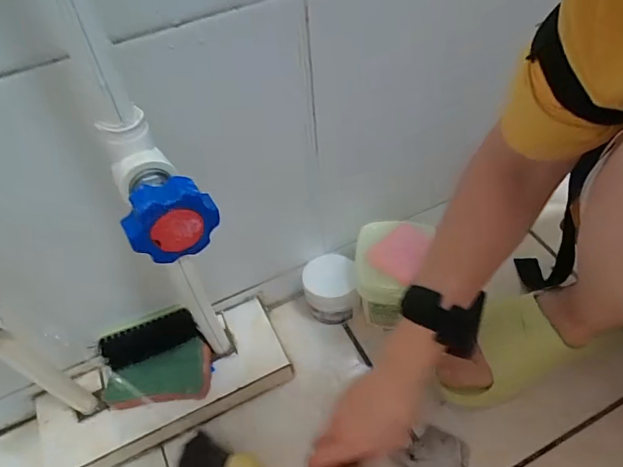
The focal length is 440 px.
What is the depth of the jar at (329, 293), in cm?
54.2
